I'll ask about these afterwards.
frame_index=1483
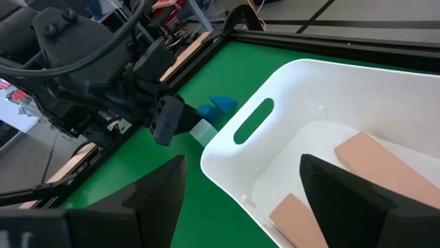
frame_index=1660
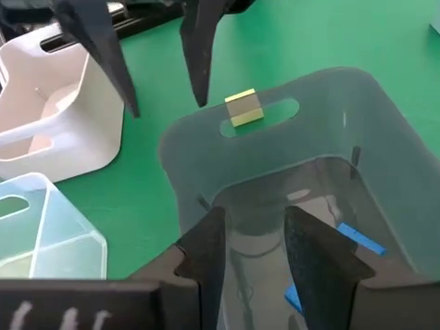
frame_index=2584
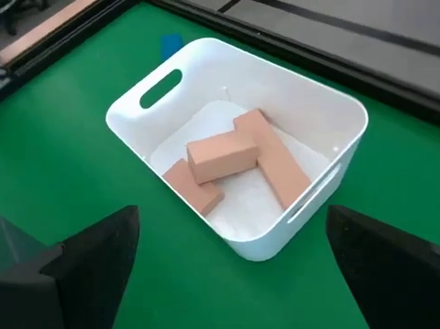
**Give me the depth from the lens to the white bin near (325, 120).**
255 millimeters

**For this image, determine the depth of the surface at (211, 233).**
268 millimeters

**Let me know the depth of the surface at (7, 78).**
468 millimeters

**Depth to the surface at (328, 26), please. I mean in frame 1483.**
1730 millimeters

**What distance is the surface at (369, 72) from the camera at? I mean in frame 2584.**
315 millimeters

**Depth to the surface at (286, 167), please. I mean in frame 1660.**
242 millimeters

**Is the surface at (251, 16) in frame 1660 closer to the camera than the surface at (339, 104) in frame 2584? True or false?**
false

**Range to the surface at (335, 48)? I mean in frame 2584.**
1602 millimeters

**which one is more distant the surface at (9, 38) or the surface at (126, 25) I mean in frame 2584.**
the surface at (9, 38)

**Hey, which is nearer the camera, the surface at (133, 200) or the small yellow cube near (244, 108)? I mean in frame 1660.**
the small yellow cube near (244, 108)

